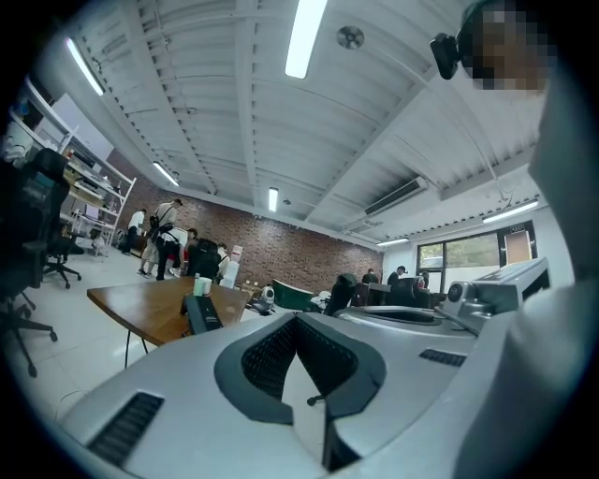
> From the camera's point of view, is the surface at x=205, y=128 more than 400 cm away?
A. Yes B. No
B
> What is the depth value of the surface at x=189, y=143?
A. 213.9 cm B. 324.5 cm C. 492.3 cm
A
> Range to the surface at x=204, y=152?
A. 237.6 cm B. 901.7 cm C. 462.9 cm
A
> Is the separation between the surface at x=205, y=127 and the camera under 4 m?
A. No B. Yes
B
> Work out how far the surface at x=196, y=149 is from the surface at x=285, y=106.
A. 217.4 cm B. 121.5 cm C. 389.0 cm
A
